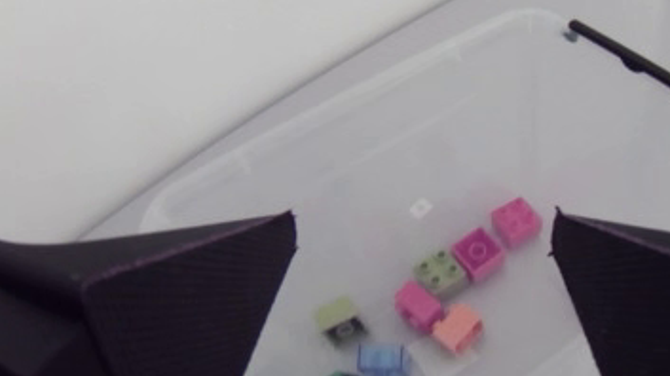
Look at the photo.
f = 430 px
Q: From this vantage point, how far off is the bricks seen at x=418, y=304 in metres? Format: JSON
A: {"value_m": 0.298}
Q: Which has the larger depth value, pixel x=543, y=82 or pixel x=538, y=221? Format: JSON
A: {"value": "pixel x=538, y=221"}
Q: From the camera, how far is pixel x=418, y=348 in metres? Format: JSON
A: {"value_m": 0.308}
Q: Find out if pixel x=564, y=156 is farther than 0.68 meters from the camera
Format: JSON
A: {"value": false}
